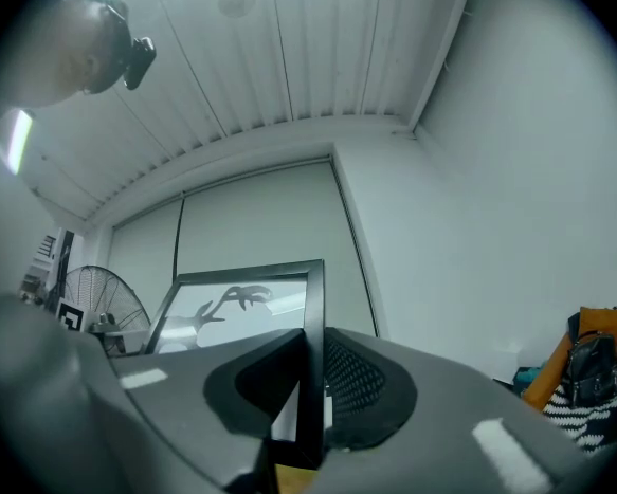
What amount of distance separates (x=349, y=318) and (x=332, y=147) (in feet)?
4.923

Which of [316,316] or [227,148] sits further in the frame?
[227,148]

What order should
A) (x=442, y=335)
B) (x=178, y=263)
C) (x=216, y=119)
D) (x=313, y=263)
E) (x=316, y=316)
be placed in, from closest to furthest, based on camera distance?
(x=316, y=316) < (x=313, y=263) < (x=442, y=335) < (x=216, y=119) < (x=178, y=263)

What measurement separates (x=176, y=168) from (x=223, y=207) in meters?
0.781

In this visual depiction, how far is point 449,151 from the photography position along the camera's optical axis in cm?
98.0

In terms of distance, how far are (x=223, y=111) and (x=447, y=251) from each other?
7.131ft

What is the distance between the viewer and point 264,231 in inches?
52.32

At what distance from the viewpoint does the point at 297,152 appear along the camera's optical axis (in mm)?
1397

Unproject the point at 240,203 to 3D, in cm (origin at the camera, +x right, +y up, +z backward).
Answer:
(-64.4, 41.3, -143.3)

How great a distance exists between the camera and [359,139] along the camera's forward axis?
1.312 meters

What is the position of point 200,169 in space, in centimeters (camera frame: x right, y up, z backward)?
(-107.4, 76.8, -133.3)

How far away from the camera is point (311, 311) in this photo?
11.8 centimetres

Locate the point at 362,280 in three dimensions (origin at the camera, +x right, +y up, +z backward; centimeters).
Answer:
(40.7, -25.6, -115.1)

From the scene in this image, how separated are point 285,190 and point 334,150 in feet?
1.961

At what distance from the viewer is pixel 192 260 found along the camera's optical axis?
1.316 m

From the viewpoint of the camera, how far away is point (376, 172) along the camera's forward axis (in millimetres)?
1180

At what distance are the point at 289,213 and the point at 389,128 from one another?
131.7cm

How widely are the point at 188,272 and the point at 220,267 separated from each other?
365 millimetres

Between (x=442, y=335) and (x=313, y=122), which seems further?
(x=313, y=122)

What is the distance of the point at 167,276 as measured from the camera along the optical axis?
1.294 meters

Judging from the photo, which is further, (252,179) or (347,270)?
(252,179)

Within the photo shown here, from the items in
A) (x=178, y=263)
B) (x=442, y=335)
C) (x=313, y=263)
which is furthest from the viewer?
(x=178, y=263)

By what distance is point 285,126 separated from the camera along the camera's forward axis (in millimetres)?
1324
